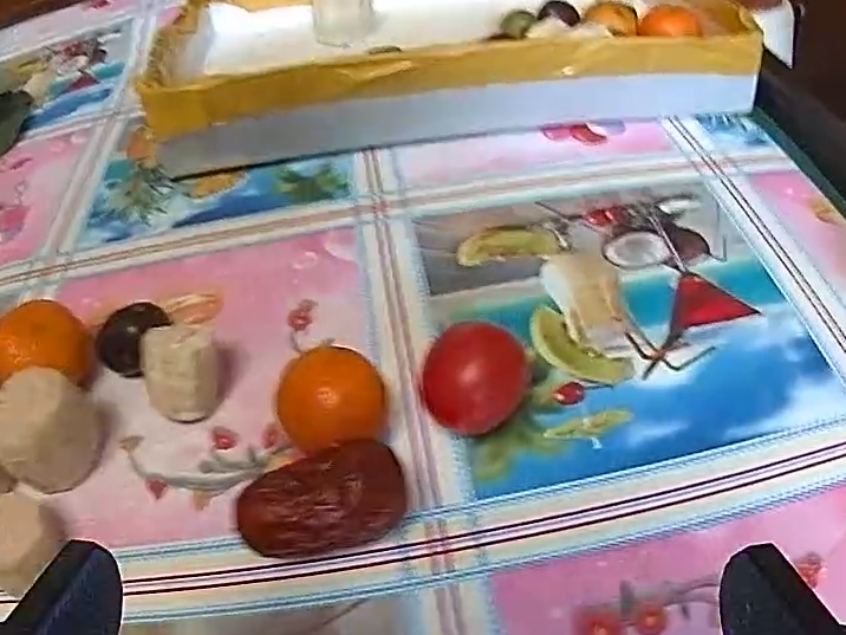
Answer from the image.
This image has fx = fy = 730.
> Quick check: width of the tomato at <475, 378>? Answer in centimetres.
Around 3.0 centimetres
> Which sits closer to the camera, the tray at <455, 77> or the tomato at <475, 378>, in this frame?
The tomato
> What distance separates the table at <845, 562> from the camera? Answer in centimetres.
Around 16.1 centimetres
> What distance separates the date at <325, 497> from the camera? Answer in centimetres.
Around 16.8 centimetres
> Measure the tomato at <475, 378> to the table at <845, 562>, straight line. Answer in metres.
Around 0.113 metres
